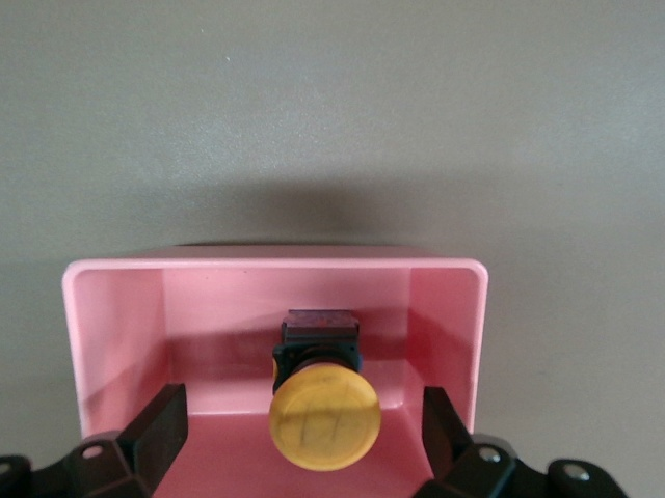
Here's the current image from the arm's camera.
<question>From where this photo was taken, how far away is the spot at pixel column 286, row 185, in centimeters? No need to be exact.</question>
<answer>Somewhere near 20 centimeters.</answer>
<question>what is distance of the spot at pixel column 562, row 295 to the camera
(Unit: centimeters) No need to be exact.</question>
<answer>The camera is 23 centimeters from the spot at pixel column 562, row 295.</answer>
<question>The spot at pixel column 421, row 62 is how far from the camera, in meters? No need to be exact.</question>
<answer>That's 0.20 meters.</answer>
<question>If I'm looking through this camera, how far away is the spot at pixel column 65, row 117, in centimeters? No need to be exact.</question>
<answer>That's 19 centimeters.</answer>
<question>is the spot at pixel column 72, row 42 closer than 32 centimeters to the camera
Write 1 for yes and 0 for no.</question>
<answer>1</answer>
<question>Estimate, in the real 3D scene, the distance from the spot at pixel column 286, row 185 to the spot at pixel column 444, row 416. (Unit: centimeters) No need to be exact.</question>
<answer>Around 13 centimeters, point to point.</answer>
